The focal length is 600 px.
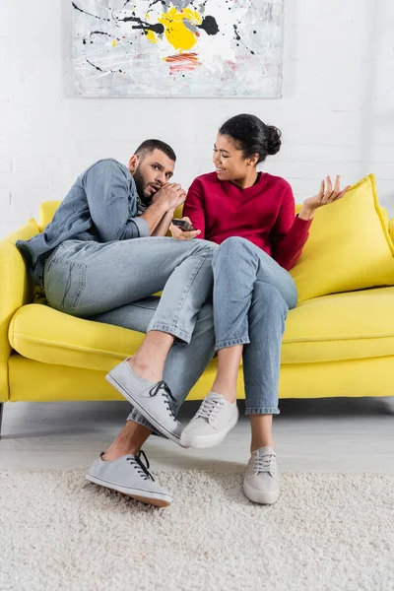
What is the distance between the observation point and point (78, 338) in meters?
1.76

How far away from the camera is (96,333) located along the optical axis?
69.9 inches

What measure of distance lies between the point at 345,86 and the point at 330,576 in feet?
8.04

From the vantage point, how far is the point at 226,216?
2.22m

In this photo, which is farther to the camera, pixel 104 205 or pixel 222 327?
pixel 104 205

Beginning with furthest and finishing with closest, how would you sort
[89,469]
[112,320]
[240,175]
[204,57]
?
[204,57] → [240,175] → [112,320] → [89,469]

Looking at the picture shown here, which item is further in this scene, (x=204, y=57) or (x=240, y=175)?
(x=204, y=57)

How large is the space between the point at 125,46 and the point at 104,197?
1.30 m

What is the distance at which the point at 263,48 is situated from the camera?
2.91 m

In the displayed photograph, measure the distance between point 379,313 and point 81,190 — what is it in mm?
1063

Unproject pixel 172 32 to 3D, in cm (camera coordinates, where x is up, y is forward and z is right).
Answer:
(126, 289, -12)

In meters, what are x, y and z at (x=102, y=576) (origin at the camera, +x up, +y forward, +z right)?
(-0.55, 1.18, -0.18)

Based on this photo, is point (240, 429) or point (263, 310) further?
point (240, 429)

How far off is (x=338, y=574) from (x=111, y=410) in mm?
1201

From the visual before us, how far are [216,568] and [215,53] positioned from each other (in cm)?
241

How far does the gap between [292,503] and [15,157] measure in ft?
7.42

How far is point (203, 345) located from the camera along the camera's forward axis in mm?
1672

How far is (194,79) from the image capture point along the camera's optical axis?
293cm

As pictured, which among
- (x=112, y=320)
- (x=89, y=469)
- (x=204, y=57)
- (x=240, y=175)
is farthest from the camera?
(x=204, y=57)

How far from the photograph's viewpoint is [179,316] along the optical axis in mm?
1613

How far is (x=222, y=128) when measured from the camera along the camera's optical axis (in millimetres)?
2203

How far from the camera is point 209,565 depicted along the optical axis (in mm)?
1223

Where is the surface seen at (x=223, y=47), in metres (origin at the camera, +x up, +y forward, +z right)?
(1.19, 2.91, 0.13)
